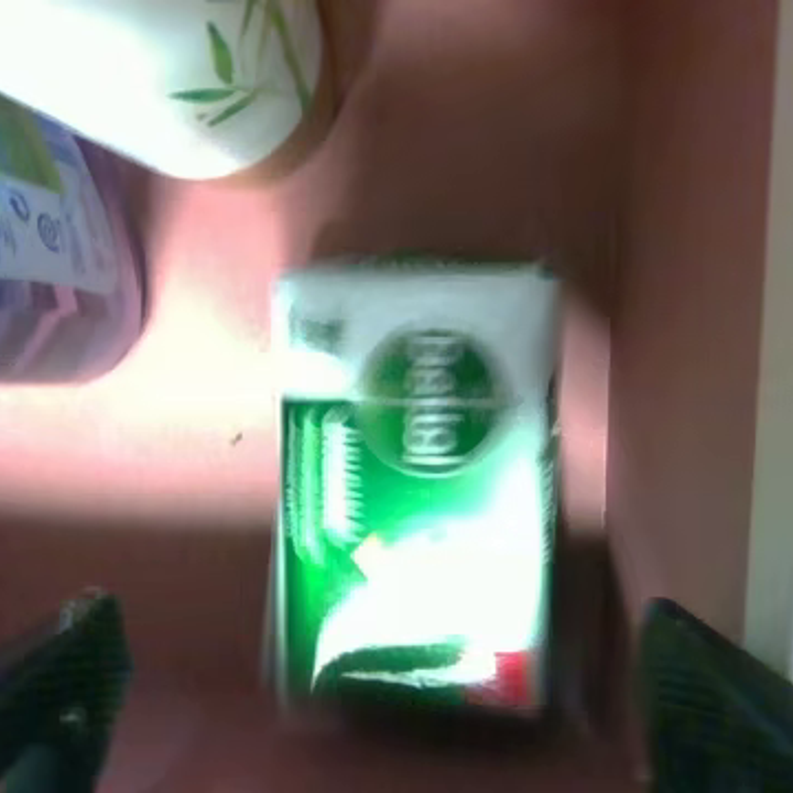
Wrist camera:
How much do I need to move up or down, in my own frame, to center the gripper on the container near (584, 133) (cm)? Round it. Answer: Up: 6 centimetres
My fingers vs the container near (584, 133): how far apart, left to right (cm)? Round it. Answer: Right: 5 centimetres
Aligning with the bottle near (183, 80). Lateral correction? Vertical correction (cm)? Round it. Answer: Left: 2 centimetres, up: 7 centimetres
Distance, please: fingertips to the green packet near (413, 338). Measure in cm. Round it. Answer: 6 centimetres
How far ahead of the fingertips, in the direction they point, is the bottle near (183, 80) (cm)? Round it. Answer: 3 centimetres
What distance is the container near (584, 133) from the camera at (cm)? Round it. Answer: 16 centimetres
